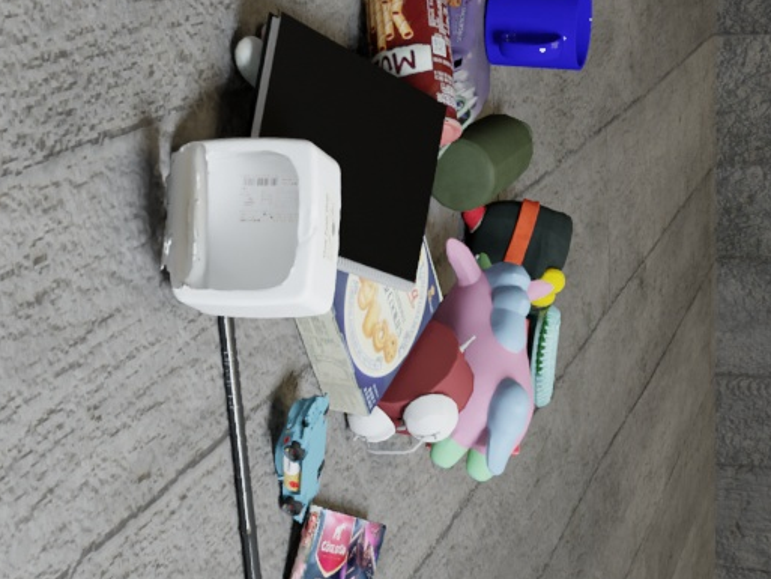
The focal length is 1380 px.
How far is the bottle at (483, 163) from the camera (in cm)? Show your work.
Opposite edges: (440, 205), (523, 121)
Real size ≈ 11.7 cm
Size in the image = √((523 - 440)² + (205 - 121)²) = 118 px
Distance from the camera = focal length × real size / size in the image = 1380 × 11.7 / 118 = 136.8 cm
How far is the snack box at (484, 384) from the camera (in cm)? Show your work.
Opposite edges: (483, 318), (483, 449)
Real size ≈ 12.7 cm
Size in the image = 449 - 318 = 131 px
Distance from the camera = focal length × real size / size in the image = 1380 × 12.7 / 131 = 133.8 cm
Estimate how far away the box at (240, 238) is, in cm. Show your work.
Opposite edges: (252, 137), (252, 318)
Real size ≈ 10.8 cm
Size in the image = 318 - 137 = 181 px
Distance from the camera = focal length × real size / size in the image = 1380 × 10.8 / 181 = 82.3 cm
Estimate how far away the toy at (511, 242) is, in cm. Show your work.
Opposite edges: (464, 238), (572, 238)
Real size ≈ 11.1 cm
Size in the image = 572 - 464 = 108 px
Distance from the camera = focal length × real size / size in the image = 1380 × 11.1 / 108 = 141.8 cm
